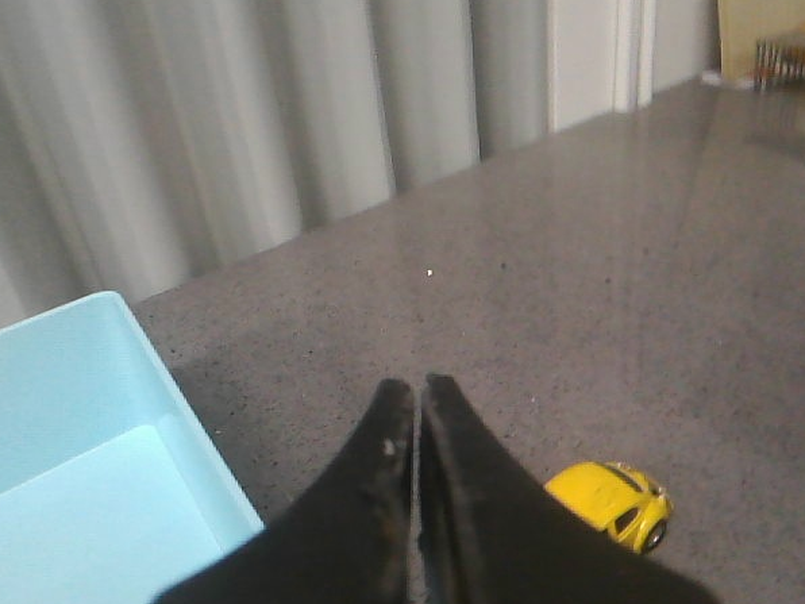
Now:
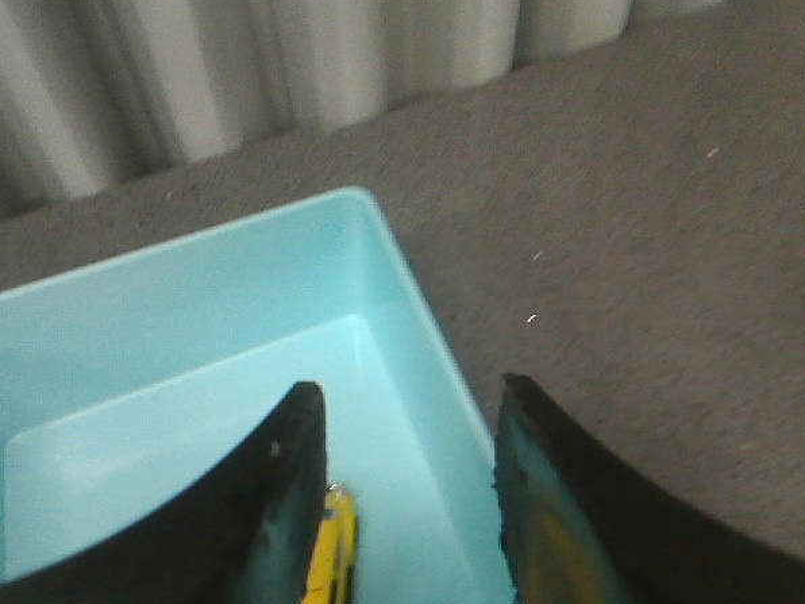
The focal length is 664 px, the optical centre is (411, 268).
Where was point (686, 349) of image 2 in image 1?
[453, 381]
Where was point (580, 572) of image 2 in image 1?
on the gripper
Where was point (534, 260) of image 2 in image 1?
[319, 349]
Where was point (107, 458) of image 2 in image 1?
out of view
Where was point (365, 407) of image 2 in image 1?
[144, 493]
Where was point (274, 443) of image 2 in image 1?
on the gripper
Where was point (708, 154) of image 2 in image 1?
[466, 250]
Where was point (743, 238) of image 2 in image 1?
[497, 296]
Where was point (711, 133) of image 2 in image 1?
[467, 236]
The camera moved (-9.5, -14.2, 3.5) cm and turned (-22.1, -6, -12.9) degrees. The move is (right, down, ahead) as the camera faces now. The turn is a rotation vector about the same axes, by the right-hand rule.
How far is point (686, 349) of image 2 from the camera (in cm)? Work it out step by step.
Match in image 1: (453, 381)
Lens distortion: small
With the camera's turn undone = (453, 381) rotated by (22.1, 6, 12.9) degrees = (527, 138)
Parallax in y = 138 − 349 = -211 px
Pixels from centre = 138 − 268 = -130 px
Depth = (focal length × move down − pixels from centre × move ahead) / parallax = (664 × (-14.2) − (-130) × 3.5) / (-211) = (-9428.8 − (-455)) / (-211) = -8973.8 / (-211) = 42.5 cm
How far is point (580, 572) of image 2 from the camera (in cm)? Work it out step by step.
Match in image 1: it moves with the camera, so can't triangulate
Depth by eye ≈ 6.9 cm
